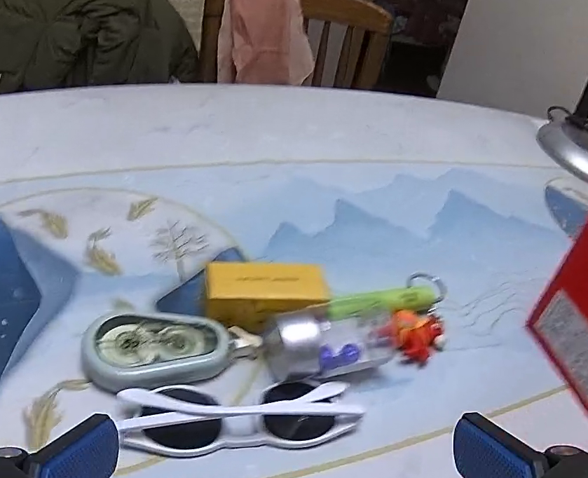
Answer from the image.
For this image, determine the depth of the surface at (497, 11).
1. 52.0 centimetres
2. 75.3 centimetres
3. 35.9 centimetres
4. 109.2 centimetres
4
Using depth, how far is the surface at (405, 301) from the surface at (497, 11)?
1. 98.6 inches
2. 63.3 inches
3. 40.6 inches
3
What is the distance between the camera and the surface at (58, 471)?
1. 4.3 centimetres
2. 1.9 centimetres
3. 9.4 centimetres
3
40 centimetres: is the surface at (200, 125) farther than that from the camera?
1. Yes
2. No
1
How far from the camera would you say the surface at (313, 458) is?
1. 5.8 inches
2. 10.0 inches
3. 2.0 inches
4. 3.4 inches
2
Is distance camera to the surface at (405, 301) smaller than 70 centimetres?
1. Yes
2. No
1
